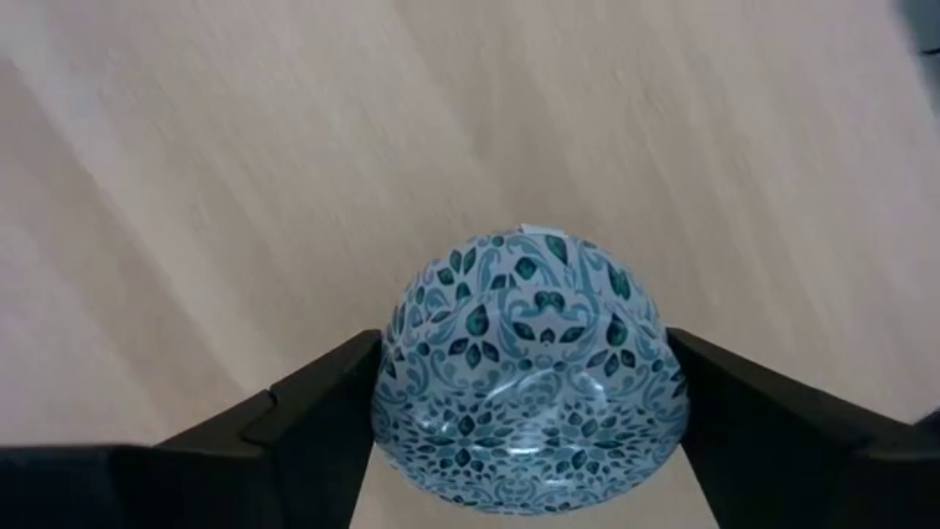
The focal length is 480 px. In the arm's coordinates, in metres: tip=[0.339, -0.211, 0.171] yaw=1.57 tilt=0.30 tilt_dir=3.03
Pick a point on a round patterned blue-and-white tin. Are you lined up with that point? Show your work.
Round patterned blue-and-white tin: pixel (526, 371)
Spot straight below the gripper: (518, 347)
Error right in the picture ≈ -0.003 m
Error up in the picture ≈ 0.003 m
Picture right, in the arm's axes = (cos(yaw), sin(yaw)) = (cos(1.57), sin(1.57)) = (0.001, 1.000)
Picture up, in the arm's axes = (-sin(yaw), cos(yaw)) = (-1.000, 0.001)
Move = error right * picture right + error up * picture up = -0.003 * (0.001, 1.000) + 0.003 * (-1.000, 0.001) = (-0.003, -0.003) m
Target = tip + move = (0.339, -0.211) + (-0.003, -0.003) = (0.336, -0.214) m
Length of the move = sqrt((-0.003)^2 + (-0.003)^2) = 0.004 m
Lined up (within 0.02 m)? 0.004 < 0.02, so yes
